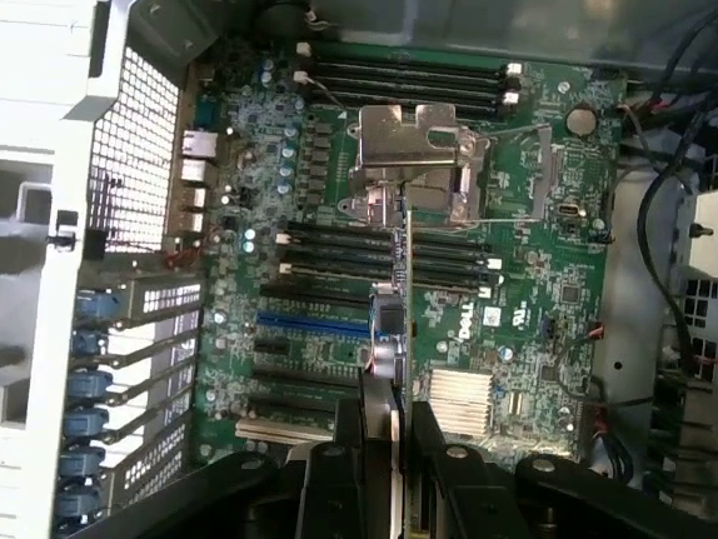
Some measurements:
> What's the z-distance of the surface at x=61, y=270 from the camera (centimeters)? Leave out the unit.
21.4
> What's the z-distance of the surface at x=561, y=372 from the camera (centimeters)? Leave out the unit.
35.1
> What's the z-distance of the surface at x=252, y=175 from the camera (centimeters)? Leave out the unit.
36.0
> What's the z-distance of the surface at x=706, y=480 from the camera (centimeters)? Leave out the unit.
27.4
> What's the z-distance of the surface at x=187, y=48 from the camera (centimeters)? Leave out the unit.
29.3
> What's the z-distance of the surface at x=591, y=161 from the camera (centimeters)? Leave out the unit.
34.6
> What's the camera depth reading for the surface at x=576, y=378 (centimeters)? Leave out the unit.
35.0
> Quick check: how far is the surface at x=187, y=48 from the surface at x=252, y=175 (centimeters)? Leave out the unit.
9.7
